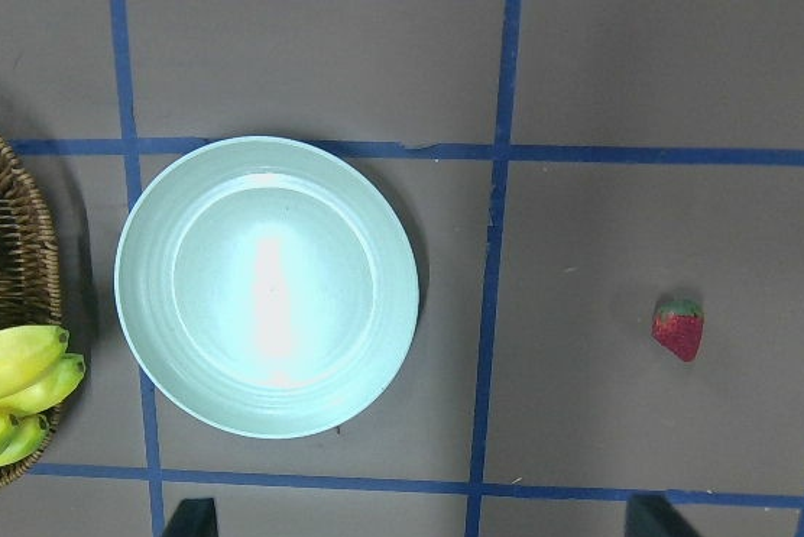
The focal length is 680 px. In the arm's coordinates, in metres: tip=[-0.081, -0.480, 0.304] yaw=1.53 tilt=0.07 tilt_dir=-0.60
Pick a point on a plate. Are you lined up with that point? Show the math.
Plate: pixel (268, 275)
Spot straight below the gripper: (417, 288)
Error right in the picture ≈ -0.098 m
Error up in the picture ≈ 0.006 m
Picture right, in the arm's axes = (cos(yaw), sin(yaw)) = (cos(1.53), sin(1.53)) = (0.041, 0.999)
Picture up, in the arm's axes = (-sin(yaw), cos(yaw)) = (-0.999, 0.041)
Move = error right · picture right + error up · picture up = -0.098 · (0.041, 0.999) + 0.006 · (-0.999, 0.041) = (-0.010, -0.098) m
Goal = tip + move = (-0.081, -0.480) + (-0.010, -0.098) = (-0.091, -0.578) m
Length of the move = √((-0.010)² + (-0.098)²) = 0.099 m
Lined up (within 0.02 m)? 0.099 ≥ 0.02, so no
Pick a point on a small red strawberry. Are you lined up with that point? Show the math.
Small red strawberry: pixel (680, 317)
Spot straight below the gripper: (417, 288)
Error right in the picture ≈ 0.166 m
Error up in the picture ≈ -0.019 m
Picture right, in the arm's axes = (cos(yaw), sin(yaw)) = (cos(1.53), sin(1.53)) = (0.041, 0.999)
Picture up, in the arm's axes = (-sin(yaw), cos(yaw)) = (-0.999, 0.041)
Move = error right · picture right + error up · picture up = 0.166 · (0.041, 0.999) + (-0.019) · (-0.999, 0.041) = (0.026, 0.165) m
Goal = tip + move = (-0.081, -0.480) + (0.026, 0.165) = (-0.055, -0.315) m
Length of the move = √(0.026² + 0.165²) = 0.167 m
Lined up (within 0.02 m)? 0.167 ≥ 0.02, so no
